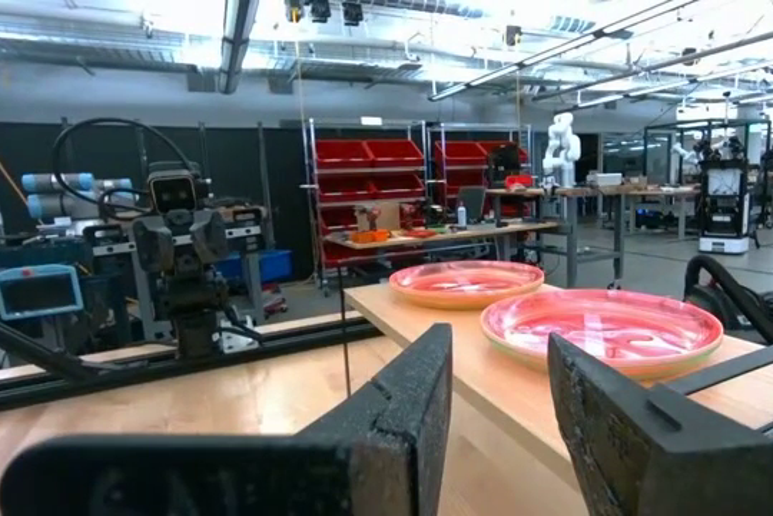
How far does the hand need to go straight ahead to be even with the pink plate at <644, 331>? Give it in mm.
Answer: 181 mm.
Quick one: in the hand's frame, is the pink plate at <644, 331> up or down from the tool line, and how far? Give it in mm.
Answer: 100 mm down.
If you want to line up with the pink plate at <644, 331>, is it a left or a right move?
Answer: Right.
